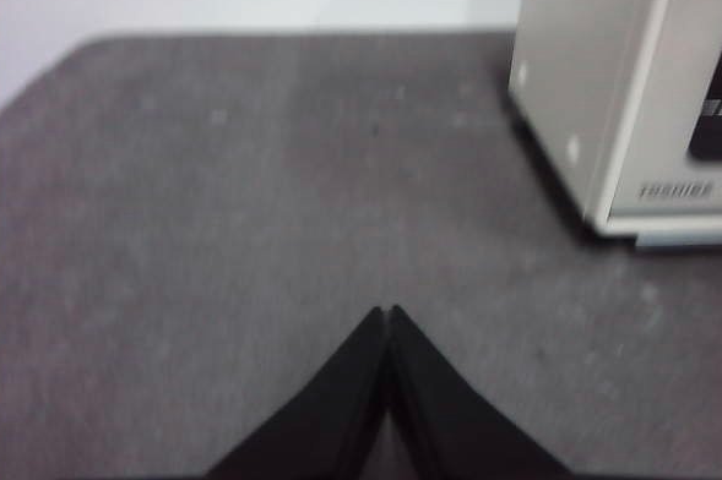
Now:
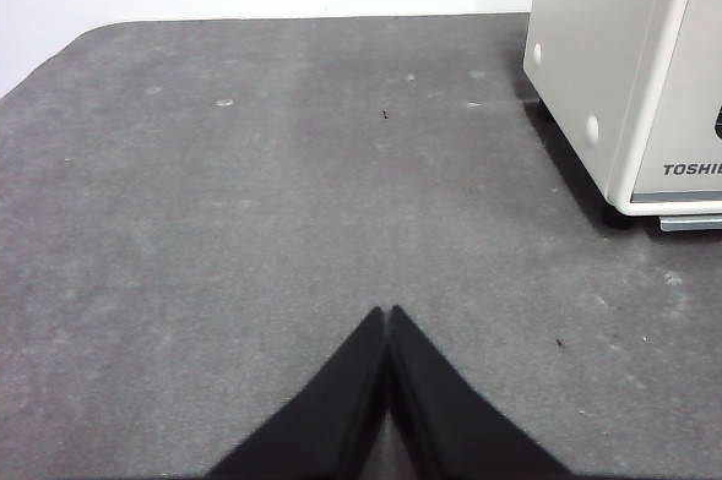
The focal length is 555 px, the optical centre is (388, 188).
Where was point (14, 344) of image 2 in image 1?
[15, 352]
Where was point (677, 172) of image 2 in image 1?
[652, 193]
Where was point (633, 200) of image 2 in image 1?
[610, 219]
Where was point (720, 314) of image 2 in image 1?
[691, 326]
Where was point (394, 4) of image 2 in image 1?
[385, 19]
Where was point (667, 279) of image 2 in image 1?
[642, 293]
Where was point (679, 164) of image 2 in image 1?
[654, 187]
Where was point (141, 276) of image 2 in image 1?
[138, 286]
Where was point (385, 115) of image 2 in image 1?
[376, 130]
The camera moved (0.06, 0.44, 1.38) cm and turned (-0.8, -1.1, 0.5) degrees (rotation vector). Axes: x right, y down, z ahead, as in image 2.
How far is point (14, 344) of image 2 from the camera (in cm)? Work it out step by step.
Same point in image 1: (15, 352)
Lens distortion: small
Without the rotation = (15, 352) rotated by (0.8, 1.1, -0.5) degrees = (33, 345)
Parallax in x = 33 - 14 = 19 px
Pixels from centre = 33 - 388 = -355 px
Depth = (focal length * move right - pixels from centre * move ahead) / parallax = (555 * 0.06 - (-355) * 1.38) / 19 = (33.3 - (-489.9)) / 19 = 523.2 / 19 = 27.5 cm
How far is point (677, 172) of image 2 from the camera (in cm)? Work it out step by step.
Same point in image 1: (652, 193)
Lens distortion: small
Without the rotation = (652, 193) rotated by (0.8, 1.1, -0.5) degrees = (665, 183)
Parallax in x = 665 - 677 = -12 px
Pixels from centre = 665 - 388 = 277 px
Depth = (focal length * move right - pixels from centre * move ahead) / parallax = (555 * 0.06 - 277 * 1.38) / (-12) = (33.3 - 382.26) / (-12) = -348.96 / (-12) = 29.1 cm
